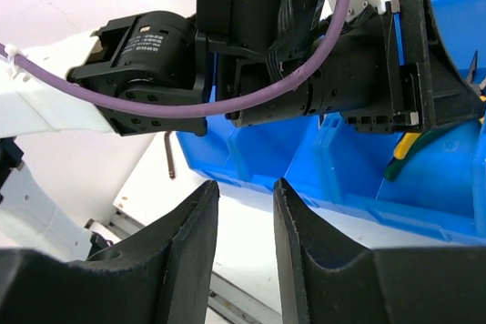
1. how far do I still have to push forward to be even with the glossy blue plastic tray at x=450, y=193
11.0 cm
2. How far to the side of the end effector does the glossy blue plastic tray lie?
20.2 cm right
